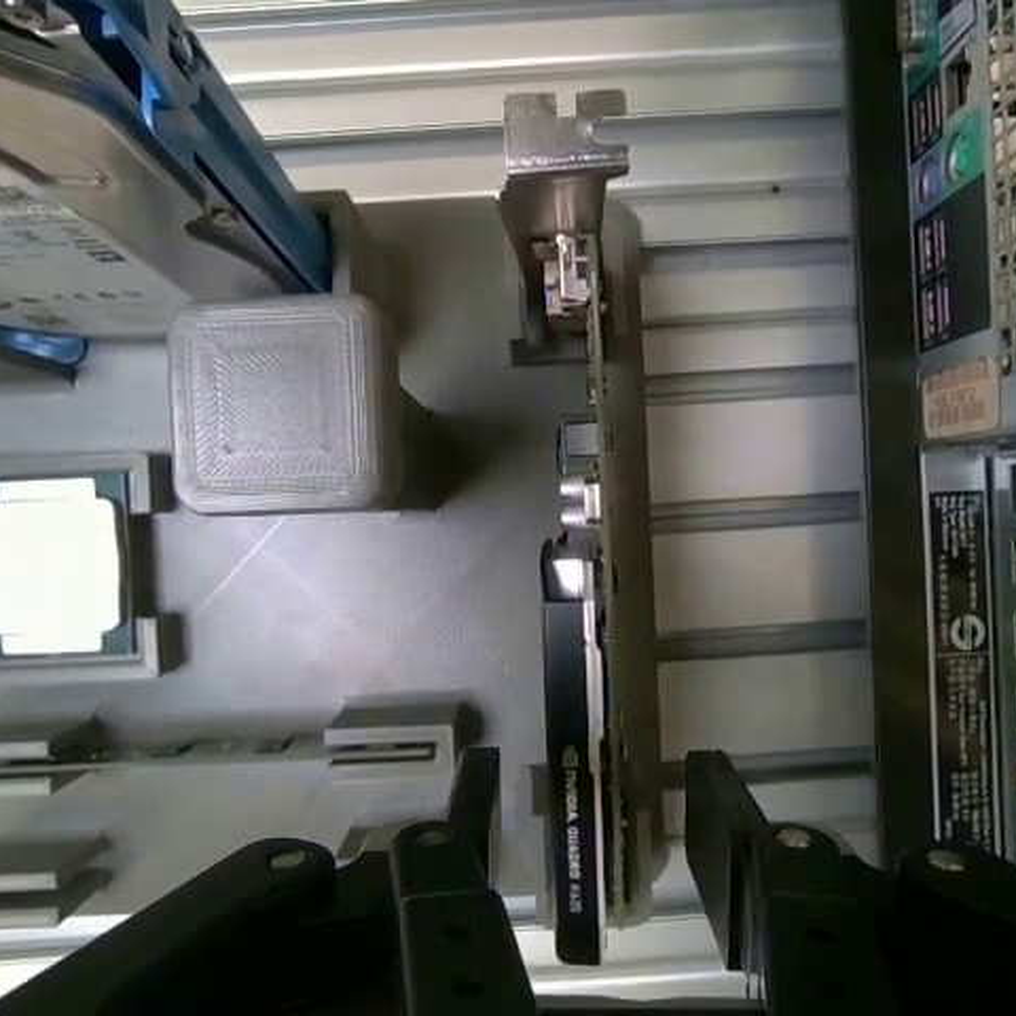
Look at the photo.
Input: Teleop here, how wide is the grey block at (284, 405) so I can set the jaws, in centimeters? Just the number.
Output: 3.0
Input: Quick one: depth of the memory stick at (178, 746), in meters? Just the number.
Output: 0.246
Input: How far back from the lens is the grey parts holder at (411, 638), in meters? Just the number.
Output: 0.248
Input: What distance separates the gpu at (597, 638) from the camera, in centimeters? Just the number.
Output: 17.5
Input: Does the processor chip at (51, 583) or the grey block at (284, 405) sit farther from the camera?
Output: processor chip
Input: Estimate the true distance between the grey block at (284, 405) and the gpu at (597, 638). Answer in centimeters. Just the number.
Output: 9.0
